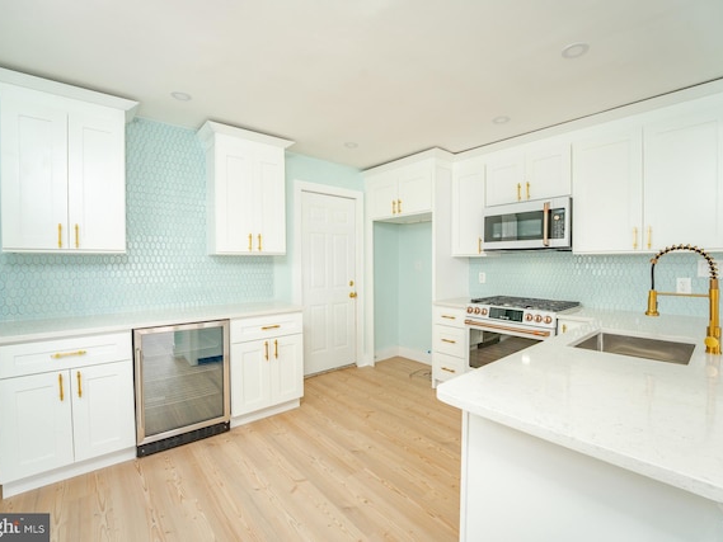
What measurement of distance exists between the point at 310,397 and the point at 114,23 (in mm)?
3099

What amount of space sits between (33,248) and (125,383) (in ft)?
3.44

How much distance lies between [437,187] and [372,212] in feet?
3.12

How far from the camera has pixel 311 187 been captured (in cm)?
388

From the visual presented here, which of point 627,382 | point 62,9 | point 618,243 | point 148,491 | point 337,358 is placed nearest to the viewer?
point 627,382

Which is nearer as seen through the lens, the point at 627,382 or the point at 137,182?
the point at 627,382

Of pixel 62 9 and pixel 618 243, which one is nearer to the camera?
pixel 62 9

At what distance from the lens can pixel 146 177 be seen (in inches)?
113

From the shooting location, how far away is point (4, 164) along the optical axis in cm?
212

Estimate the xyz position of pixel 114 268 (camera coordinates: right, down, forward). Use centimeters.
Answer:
(-196, -2, 272)

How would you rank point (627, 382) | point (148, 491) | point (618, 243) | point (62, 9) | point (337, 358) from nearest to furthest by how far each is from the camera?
point (627, 382) < point (62, 9) < point (148, 491) < point (618, 243) < point (337, 358)

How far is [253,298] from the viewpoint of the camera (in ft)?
11.4

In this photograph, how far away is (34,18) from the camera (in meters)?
1.72

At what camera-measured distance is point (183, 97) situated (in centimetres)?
251

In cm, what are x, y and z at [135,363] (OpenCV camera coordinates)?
(-153, 63, 231)

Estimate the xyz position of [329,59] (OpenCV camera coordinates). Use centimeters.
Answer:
(-19, -128, 203)

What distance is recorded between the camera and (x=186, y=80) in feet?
7.49

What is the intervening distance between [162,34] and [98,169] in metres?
1.12

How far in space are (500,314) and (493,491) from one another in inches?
84.3

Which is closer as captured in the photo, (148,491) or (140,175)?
(148,491)

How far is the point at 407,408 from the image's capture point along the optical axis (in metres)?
3.10

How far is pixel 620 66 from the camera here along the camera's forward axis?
2033 millimetres

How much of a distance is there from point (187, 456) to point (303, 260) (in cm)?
214
